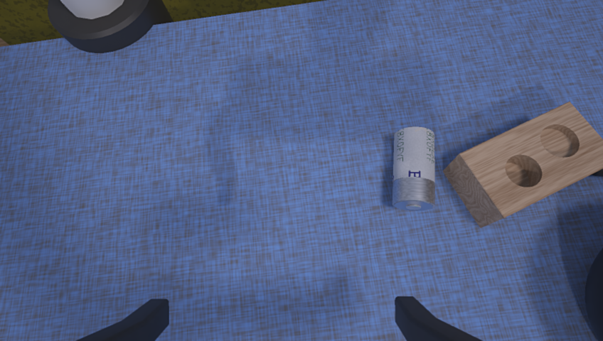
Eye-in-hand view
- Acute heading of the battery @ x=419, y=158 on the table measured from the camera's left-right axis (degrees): 83 deg
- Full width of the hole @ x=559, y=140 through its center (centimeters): 2.2 cm
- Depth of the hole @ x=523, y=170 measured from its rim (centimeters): 1.4 cm
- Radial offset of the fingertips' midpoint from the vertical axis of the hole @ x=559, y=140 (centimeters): 18.8 cm
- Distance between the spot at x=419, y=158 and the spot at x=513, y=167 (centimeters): 6.1 cm
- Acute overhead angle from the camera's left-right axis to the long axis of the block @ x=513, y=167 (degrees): 25 deg
